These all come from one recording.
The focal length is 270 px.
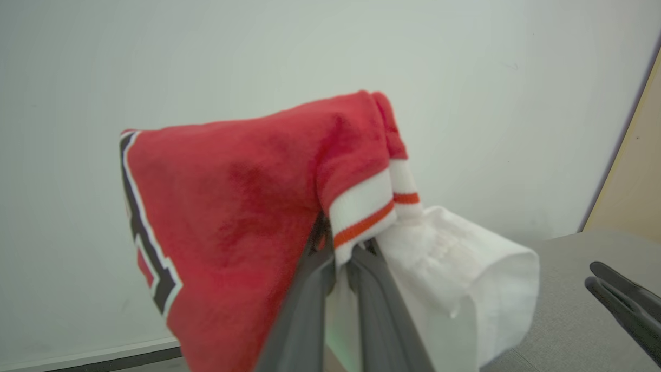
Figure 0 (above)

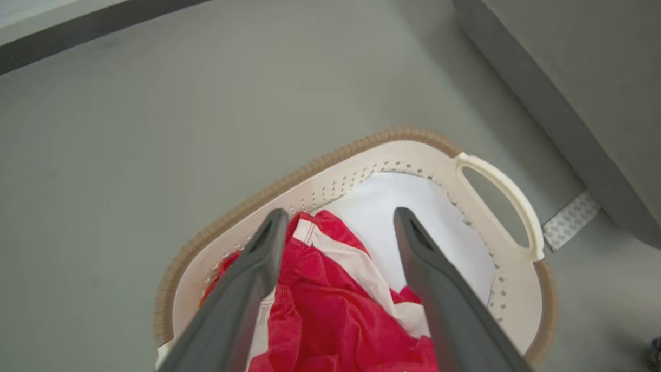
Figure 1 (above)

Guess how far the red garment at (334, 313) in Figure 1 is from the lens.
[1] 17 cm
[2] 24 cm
2
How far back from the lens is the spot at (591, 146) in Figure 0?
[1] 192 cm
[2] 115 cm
2
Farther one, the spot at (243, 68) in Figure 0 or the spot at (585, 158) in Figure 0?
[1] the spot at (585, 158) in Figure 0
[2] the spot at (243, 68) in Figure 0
1
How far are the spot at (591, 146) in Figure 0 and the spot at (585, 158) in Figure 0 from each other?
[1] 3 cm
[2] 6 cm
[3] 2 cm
2
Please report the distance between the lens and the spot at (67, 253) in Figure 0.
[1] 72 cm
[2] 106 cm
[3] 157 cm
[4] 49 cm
4
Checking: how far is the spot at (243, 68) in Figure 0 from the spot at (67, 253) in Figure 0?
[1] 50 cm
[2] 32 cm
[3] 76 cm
1
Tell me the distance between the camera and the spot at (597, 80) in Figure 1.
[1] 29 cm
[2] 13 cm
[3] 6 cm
1
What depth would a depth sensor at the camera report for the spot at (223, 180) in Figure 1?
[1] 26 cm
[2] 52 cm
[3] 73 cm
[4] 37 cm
4
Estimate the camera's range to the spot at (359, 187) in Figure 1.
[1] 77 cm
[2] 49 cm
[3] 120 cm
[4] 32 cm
4
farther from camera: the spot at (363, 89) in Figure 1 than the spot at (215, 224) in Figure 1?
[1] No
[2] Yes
2
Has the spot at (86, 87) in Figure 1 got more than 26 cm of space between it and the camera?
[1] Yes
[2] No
1
